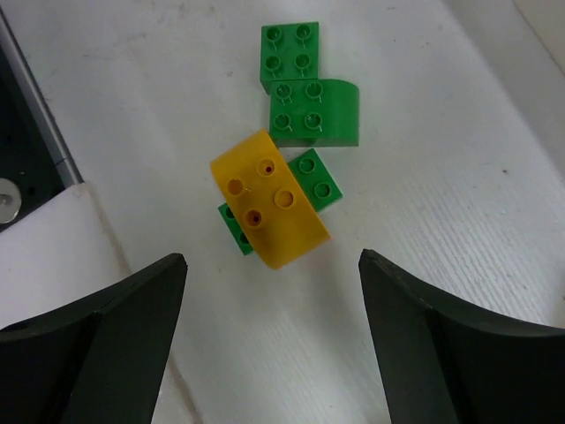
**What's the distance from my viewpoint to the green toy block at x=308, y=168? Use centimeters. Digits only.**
18.9

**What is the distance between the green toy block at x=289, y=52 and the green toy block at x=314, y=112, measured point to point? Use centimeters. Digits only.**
3.8

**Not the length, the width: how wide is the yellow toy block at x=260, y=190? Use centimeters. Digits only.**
3.1

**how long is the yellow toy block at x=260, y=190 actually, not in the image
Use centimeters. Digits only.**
5.8

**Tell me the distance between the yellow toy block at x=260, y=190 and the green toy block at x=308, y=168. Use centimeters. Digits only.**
4.6

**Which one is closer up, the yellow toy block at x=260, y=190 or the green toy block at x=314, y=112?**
yellow toy block

